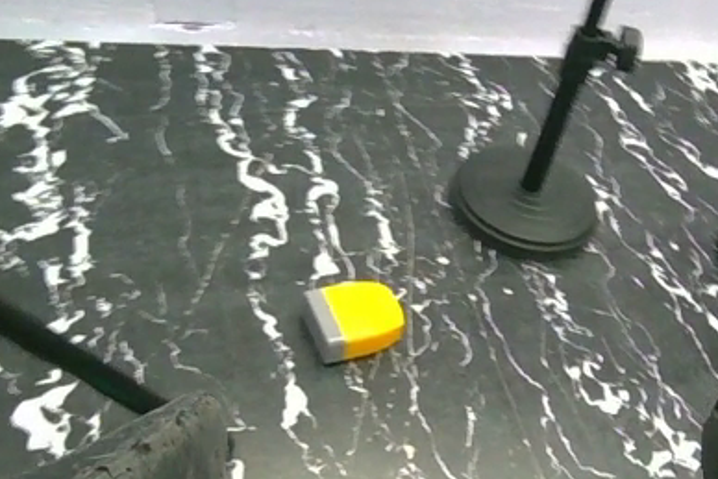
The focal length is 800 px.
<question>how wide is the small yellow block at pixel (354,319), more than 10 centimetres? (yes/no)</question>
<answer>no</answer>
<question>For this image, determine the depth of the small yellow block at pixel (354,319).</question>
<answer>~46.3 centimetres</answer>
